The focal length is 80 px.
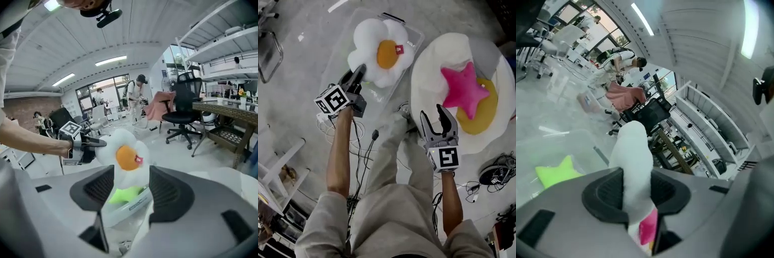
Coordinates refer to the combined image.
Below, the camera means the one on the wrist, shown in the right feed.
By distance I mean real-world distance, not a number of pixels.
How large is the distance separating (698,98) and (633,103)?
62.59 inches

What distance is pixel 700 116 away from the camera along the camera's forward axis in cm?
135.0

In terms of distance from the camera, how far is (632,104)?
129.5 cm

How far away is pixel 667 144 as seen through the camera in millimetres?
839

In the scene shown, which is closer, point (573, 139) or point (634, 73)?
point (573, 139)

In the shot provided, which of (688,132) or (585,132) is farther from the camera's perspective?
(688,132)

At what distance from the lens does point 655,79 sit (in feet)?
16.228

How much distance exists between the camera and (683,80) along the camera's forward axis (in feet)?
17.974

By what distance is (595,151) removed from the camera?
42.5 centimetres

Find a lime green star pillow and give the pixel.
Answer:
(557, 171)

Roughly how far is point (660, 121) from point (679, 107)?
3.036 ft

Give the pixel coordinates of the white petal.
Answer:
(634, 162)

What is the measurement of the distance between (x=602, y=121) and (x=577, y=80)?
1.302 metres

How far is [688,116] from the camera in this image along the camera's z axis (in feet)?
6.180

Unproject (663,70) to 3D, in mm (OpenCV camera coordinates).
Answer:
(1441, -4186, 4698)

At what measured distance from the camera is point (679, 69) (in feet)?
7.895

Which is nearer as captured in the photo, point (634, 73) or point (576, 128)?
point (576, 128)

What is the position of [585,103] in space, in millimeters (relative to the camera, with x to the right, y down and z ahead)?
(-847, -375, 868)

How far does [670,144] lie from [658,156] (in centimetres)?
56.9
